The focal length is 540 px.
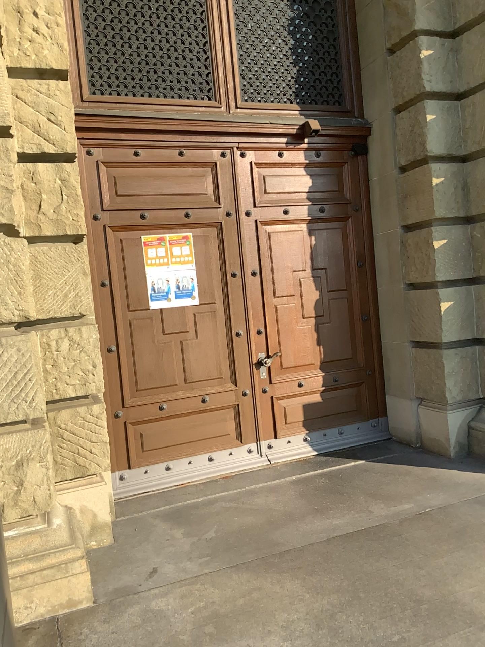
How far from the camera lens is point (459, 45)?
171 inches

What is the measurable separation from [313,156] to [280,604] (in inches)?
143

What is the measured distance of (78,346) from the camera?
3.40 meters

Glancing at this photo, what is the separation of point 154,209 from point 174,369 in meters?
1.32

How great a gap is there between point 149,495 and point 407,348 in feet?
8.34

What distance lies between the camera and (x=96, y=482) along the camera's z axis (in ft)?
11.3

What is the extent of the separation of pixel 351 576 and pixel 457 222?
9.63ft

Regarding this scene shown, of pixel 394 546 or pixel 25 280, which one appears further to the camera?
pixel 394 546

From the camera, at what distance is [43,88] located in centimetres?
321

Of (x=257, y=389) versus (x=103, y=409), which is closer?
(x=103, y=409)

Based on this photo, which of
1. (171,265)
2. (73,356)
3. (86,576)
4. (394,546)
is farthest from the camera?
(171,265)

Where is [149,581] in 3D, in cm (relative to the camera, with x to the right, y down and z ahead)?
(-50, 144, 292)

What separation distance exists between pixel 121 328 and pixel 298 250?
1.69 metres

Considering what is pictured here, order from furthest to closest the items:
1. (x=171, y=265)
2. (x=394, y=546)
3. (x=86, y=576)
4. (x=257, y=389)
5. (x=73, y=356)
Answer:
1. (x=257, y=389)
2. (x=171, y=265)
3. (x=73, y=356)
4. (x=394, y=546)
5. (x=86, y=576)

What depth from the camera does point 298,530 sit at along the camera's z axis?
3373 mm

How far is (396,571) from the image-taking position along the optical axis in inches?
111

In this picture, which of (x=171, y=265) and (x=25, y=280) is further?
(x=171, y=265)

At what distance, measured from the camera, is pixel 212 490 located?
4125 millimetres

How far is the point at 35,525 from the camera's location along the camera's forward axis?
283cm

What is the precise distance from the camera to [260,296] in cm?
472

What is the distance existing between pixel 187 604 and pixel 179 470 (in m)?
1.79

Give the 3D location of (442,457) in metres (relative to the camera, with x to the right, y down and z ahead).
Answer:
(1.69, 1.19, 4.52)

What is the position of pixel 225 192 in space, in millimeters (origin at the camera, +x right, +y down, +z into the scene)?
(-141, -1058, 4570)
